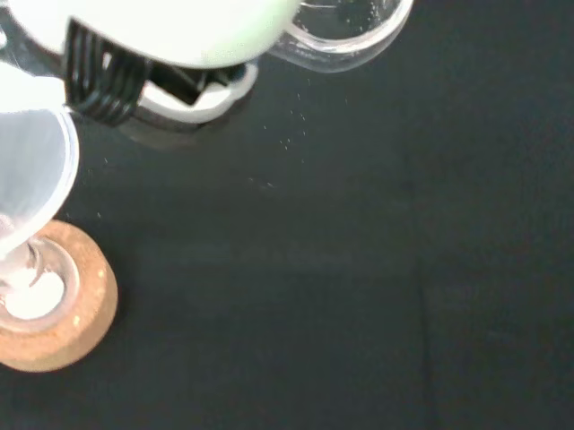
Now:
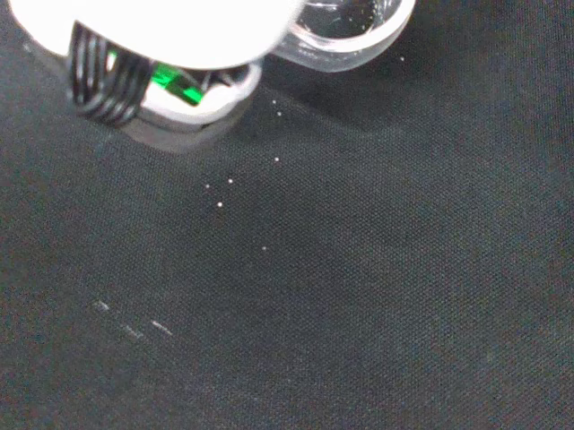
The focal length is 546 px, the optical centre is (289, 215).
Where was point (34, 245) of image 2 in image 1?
[224, 163]
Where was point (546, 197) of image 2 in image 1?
[402, 143]
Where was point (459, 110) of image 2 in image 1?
[371, 116]
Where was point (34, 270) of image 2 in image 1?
[226, 171]
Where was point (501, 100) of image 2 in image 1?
[385, 112]
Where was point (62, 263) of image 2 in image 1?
[235, 168]
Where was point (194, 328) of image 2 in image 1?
[283, 187]
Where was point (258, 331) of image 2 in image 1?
[306, 187]
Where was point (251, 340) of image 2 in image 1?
[304, 190]
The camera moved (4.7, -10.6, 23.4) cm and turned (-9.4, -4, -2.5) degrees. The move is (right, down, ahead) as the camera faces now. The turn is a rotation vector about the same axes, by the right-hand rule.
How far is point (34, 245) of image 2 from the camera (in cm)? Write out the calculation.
In image 1: (224, 163)
Lens distortion: small
With the camera's turn undone = (224, 163) rotated by (9.4, 4, 2.5) degrees = (265, 69)
Shift in x = 265 - 34 = 231 px
Pixels from centre = 265 - 289 = -24 px
Depth = (focal length × move right - pixels from centre × move ahead) / shift = (546 × 4.7 - (-24) × 23.4) / 231 = (2566.2 - (-561.6)) / 231 = 3127.8 / 231 = 13.5 cm
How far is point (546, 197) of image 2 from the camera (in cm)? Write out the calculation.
In image 1: (402, 143)
Lens distortion: small
With the camera's turn undone = (402, 143) rotated by (9.4, 4, 2.5) degrees = (453, 53)
Shift in y = 53 - 197 = -144 px
Pixels from centre = 53 - 215 = -162 px
Depth = (focal length × move down - pixels from centre × move ahead) / shift = (546 × (-10.6) - (-162) × 23.4) / (-144) = (-5787.6 - (-3790.8)) / (-144) = -1996.8 / (-144) = 13.9 cm
